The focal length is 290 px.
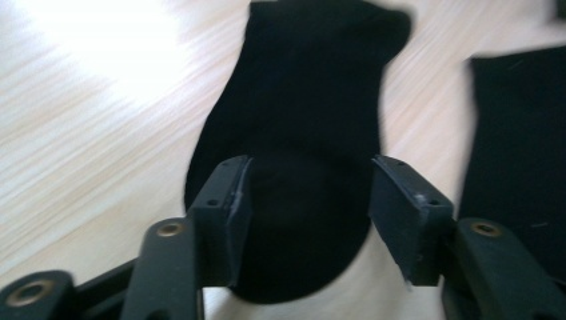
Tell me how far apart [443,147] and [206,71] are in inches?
5.00

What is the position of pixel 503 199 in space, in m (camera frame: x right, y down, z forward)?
(0.095, 0.017, 0.123)

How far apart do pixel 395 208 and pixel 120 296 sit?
0.233 ft

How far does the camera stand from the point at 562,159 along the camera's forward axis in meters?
0.133

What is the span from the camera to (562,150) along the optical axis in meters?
0.136

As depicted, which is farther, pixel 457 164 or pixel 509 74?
pixel 509 74

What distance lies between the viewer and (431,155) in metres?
0.134

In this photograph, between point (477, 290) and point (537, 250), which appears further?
point (537, 250)

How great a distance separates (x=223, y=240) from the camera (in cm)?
7.3

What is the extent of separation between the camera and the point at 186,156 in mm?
131

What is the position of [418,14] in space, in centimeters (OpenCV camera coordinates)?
(8.8, -9.6, 18.8)

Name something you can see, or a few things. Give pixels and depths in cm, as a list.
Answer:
- flat black ankle sock (301, 120): 13.8 cm

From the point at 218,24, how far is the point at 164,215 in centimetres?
12.3

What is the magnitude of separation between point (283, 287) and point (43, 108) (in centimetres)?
14.5

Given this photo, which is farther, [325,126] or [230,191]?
[325,126]

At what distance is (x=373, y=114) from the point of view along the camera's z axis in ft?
0.469

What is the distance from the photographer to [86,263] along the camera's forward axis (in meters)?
0.107

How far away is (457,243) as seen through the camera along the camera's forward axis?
65 millimetres
